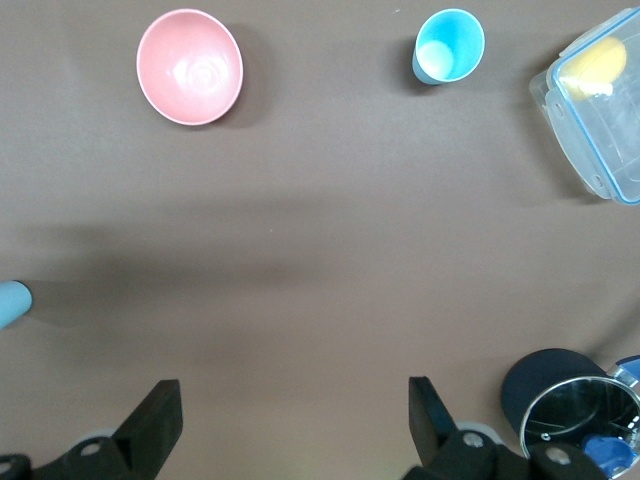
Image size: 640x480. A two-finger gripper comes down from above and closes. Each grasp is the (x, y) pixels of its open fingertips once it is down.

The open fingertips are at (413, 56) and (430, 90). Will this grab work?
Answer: No

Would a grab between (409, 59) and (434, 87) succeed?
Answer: No

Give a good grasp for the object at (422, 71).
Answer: [[414, 81], [429, 65]]

